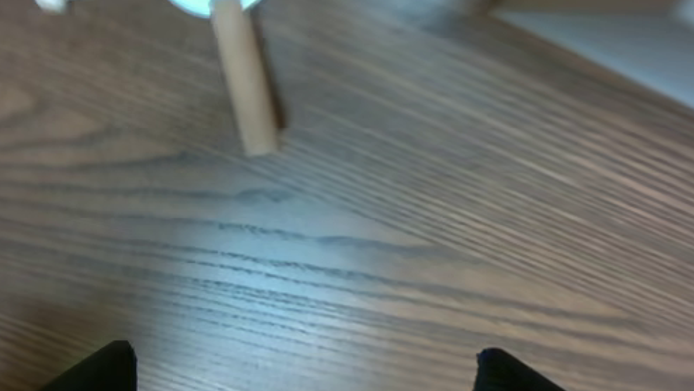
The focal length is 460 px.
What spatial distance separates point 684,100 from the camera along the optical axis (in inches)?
7.44

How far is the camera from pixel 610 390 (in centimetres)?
24.5

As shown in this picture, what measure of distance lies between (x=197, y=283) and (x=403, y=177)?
0.111 m

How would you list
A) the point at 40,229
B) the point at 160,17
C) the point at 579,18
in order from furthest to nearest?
the point at 40,229 → the point at 160,17 → the point at 579,18

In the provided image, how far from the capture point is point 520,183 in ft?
0.663

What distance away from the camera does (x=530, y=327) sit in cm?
23.0

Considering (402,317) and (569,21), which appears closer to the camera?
(569,21)

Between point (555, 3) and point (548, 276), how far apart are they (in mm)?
130

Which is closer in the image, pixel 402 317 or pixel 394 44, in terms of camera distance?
pixel 394 44

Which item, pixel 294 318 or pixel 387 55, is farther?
pixel 294 318

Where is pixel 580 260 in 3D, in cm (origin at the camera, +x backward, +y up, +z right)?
(-21.6, -3.0, 10.6)

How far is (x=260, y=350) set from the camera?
0.762 ft

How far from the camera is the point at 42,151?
0.191 m

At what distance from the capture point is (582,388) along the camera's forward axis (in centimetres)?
24.5

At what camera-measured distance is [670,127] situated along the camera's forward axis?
0.638 ft

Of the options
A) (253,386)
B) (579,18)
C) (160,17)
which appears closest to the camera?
(579,18)

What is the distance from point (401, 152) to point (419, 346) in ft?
0.336

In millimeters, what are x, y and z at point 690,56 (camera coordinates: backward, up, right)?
(-110, 31, 78)

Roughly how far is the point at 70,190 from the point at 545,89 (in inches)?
8.21

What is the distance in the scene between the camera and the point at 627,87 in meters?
0.188

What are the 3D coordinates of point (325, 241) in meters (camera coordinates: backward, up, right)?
(-0.210, -0.021, -0.010)

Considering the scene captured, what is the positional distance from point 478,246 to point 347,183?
6.7 cm

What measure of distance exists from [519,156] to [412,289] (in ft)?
0.252
